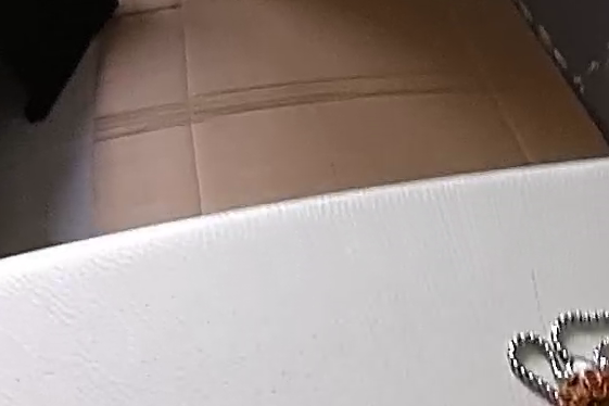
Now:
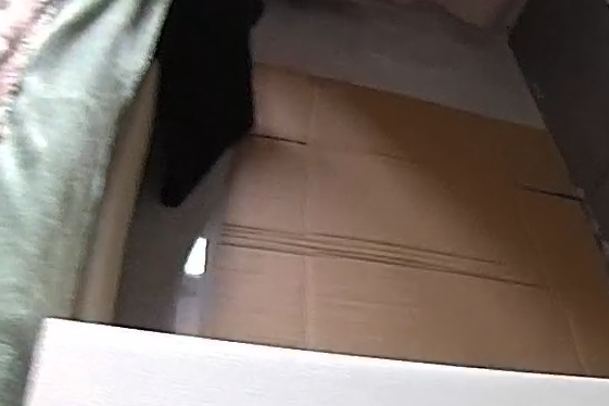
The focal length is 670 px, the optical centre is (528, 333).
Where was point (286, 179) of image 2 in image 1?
[161, 50]
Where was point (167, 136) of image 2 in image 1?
[10, 49]
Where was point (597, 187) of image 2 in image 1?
out of view
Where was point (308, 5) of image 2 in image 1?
out of view
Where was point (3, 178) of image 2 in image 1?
out of view
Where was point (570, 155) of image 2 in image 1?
out of view
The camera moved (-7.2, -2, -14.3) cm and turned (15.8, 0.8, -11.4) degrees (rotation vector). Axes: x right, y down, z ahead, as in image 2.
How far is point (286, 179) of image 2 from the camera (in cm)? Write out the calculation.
Same point in image 1: (161, 50)
Lens distortion: too large to triangulate
Depth ≈ 98.9 cm
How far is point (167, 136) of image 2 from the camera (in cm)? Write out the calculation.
Same point in image 1: (10, 49)
Lens distortion: too large to triangulate
Depth ≈ 77.9 cm
